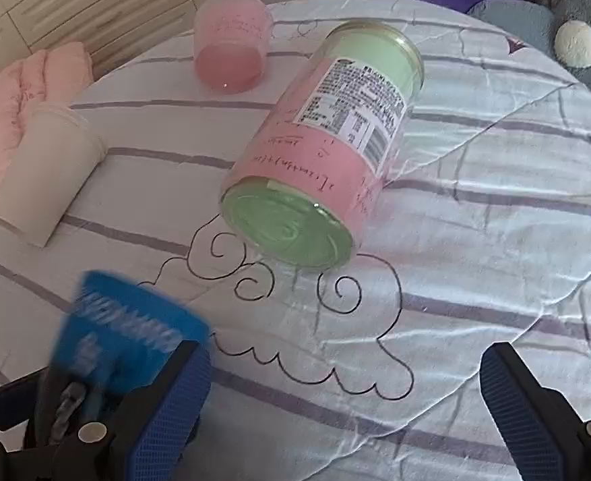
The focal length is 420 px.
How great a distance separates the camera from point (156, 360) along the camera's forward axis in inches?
5.58

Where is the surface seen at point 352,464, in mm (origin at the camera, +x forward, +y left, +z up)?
(147, -20, -89)

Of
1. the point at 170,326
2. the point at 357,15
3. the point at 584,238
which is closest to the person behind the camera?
the point at 170,326

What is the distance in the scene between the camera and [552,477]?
0.06 meters

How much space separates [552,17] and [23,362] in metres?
0.89

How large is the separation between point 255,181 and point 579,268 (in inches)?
6.01

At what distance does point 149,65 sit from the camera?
1.280 ft

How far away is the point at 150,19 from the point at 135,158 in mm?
1773

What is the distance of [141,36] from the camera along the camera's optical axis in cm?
171.2

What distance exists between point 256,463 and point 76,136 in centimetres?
24.8

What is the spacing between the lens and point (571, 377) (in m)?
0.14

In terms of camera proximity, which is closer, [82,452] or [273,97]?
[82,452]

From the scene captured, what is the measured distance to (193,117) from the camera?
1.018ft

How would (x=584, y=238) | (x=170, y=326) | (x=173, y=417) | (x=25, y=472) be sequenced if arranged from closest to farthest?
(x=25, y=472)
(x=173, y=417)
(x=170, y=326)
(x=584, y=238)

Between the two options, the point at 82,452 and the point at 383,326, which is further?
the point at 383,326

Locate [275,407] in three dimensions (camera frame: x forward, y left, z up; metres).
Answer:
(0.169, 0.010, -0.071)

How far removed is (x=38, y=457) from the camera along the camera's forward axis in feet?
0.23

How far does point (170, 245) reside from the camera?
9.43 inches

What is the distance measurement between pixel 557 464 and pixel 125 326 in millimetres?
142

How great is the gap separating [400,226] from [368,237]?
0.02 meters

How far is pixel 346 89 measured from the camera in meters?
0.18

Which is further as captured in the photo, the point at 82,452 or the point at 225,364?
the point at 225,364

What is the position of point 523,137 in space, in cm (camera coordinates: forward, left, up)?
(21.3, -13.3, 6.1)
